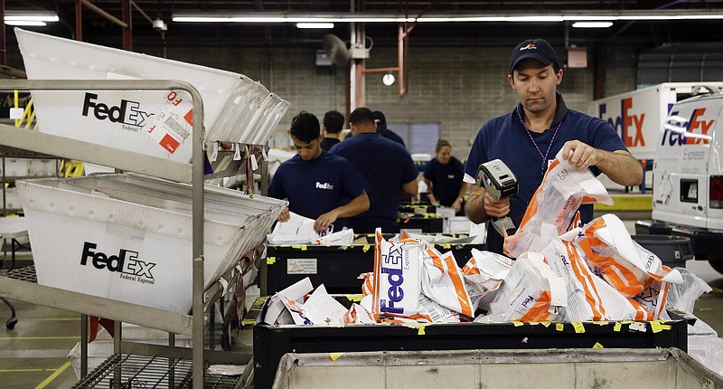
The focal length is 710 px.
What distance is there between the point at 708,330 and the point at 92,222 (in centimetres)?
185

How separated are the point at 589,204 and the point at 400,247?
2.98ft

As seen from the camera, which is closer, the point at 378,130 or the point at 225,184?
the point at 225,184

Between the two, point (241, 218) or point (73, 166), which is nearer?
point (241, 218)

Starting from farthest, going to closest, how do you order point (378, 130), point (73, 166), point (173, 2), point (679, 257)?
point (173, 2), point (73, 166), point (378, 130), point (679, 257)

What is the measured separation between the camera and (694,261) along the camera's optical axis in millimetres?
8430

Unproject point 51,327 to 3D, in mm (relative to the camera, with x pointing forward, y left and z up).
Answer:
(5535, 2416, -1033)

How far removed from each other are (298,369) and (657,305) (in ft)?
3.16

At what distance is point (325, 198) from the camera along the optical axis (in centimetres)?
423

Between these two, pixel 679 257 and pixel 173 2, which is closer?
pixel 679 257

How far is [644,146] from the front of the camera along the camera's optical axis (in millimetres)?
13094

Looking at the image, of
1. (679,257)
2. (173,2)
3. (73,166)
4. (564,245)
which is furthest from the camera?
(173,2)

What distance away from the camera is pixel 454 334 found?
175 centimetres

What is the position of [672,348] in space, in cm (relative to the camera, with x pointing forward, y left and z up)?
(165, -73, -36)

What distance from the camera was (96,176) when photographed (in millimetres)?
2400

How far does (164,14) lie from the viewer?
1537 centimetres

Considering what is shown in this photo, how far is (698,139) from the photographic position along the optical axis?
6.05 meters

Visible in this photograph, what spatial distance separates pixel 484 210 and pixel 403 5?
12.9m

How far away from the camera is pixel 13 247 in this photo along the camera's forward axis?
6414mm

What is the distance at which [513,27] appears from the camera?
16844mm

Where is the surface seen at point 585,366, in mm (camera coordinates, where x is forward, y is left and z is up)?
(1609, -508, -391)

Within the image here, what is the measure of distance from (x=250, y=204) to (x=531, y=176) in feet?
3.32

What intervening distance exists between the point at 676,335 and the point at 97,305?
5.05 feet
